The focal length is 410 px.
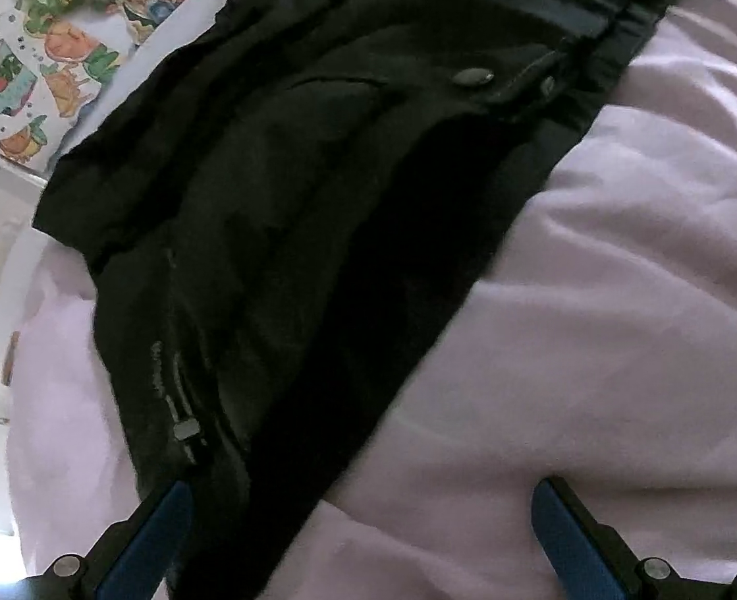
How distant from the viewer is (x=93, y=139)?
412 mm

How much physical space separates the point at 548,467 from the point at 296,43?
0.38 meters

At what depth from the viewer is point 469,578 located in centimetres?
8.9

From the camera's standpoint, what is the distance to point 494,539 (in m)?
0.09

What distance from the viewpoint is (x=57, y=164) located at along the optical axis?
0.42 metres

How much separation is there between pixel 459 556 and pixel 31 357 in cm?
45.5

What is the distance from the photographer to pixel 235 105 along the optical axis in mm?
334

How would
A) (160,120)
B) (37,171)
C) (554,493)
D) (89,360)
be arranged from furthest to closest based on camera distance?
(37,171), (160,120), (89,360), (554,493)

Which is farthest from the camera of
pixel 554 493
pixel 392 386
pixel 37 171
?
pixel 37 171

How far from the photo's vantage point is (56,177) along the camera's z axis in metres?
0.41

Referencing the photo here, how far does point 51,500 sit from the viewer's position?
0.22 metres

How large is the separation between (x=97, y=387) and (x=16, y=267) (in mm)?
575

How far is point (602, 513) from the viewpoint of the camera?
82mm

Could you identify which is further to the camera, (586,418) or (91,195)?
(91,195)

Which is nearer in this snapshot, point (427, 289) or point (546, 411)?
point (546, 411)

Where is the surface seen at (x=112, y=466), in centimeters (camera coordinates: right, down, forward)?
(-16.5, 10.1, 20.3)

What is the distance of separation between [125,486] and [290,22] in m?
0.42

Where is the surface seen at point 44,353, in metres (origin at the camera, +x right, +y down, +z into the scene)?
(-0.331, 0.039, 0.311)

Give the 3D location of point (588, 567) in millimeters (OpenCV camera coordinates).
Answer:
(48, 54, 61)

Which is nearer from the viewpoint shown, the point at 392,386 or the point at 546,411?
the point at 546,411

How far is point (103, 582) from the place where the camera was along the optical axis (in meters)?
0.05

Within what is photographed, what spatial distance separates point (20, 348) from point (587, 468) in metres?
0.54

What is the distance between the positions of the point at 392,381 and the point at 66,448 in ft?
0.93
